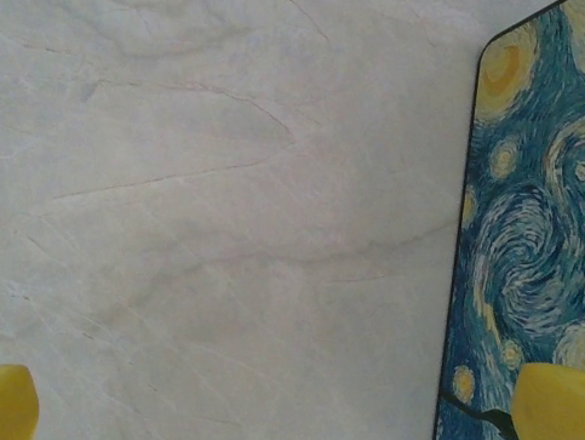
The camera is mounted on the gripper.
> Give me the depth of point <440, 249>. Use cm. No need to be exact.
About 26 cm
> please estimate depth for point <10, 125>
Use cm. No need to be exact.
About 21 cm
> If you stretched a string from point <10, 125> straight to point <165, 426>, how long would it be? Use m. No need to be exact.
About 0.16 m
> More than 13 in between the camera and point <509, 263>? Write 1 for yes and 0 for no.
0
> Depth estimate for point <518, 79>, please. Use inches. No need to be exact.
About 9 in
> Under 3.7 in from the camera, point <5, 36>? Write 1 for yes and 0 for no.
0
